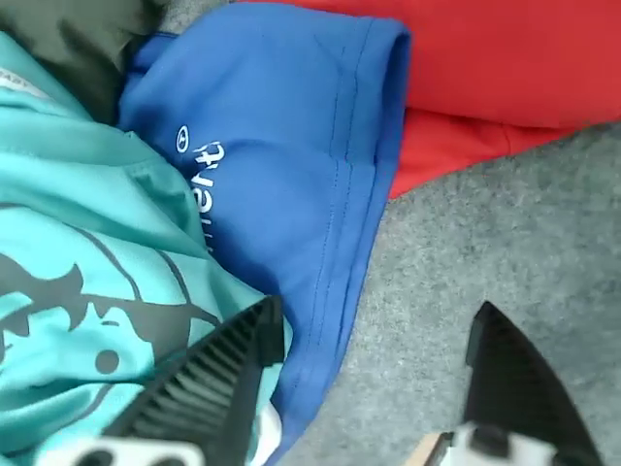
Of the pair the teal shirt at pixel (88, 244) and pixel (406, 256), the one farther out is pixel (406, 256).
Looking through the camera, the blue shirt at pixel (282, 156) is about 0.21 m away.
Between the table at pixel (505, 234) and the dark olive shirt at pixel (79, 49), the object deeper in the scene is the table.
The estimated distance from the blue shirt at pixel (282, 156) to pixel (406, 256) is 0.08 m.
